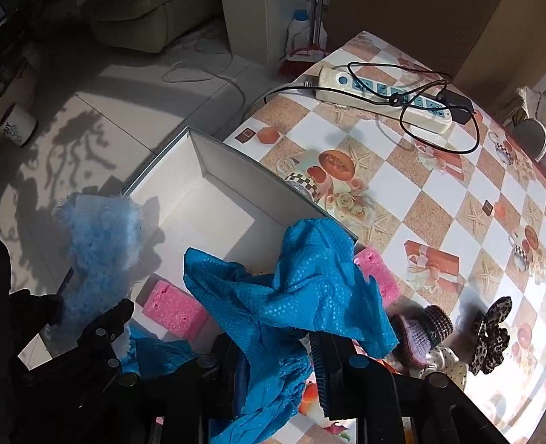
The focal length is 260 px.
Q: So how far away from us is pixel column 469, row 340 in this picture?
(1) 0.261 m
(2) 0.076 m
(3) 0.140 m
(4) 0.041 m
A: 1
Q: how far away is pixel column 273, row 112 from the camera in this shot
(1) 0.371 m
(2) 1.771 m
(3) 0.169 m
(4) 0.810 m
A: 1
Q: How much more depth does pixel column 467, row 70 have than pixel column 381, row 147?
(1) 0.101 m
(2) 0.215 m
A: 2
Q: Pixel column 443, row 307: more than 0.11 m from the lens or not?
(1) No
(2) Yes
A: 2
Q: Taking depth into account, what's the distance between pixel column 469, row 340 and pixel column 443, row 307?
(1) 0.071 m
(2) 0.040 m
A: 1
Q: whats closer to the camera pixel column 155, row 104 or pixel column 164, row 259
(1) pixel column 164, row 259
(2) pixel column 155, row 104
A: 1
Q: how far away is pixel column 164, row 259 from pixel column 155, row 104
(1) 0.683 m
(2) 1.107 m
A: 2
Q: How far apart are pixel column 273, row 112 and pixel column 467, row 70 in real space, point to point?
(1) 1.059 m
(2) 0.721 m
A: 2
